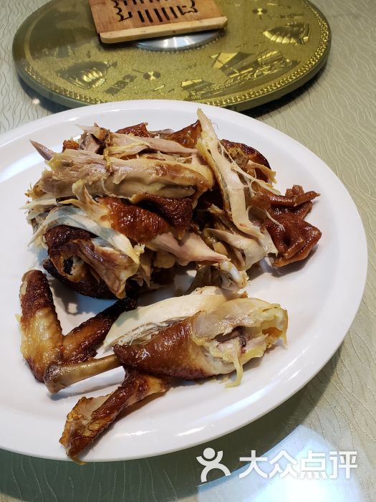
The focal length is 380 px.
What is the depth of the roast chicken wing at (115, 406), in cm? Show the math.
Edge pixels: (68, 457), (163, 379)
Physical size: about 6.8 cm
Size in the image = sqrt((163 - 68)^2 + (457 - 379)^2) = 123 px
Depth = focal length * physical size / size in the image = 380 * 6.8 / 123 = 21.0 cm
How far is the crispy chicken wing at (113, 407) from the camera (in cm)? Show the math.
Edge pixels: (66, 454), (157, 377)
Physical size: about 6.6 cm
Size in the image = sqrt((157 - 66)^2 + (454 - 377)^2) = 119 px
Depth = focal length * physical size / size in the image = 380 * 6.6 / 119 = 21.1 cm
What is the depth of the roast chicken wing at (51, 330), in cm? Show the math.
Edge pixels: (20, 305), (134, 305)
Physical size: about 7.6 cm
Size in the image = 134 - 20 = 114 px
Depth = focal length * physical size / size in the image = 380 * 7.6 / 114 = 25.3 cm
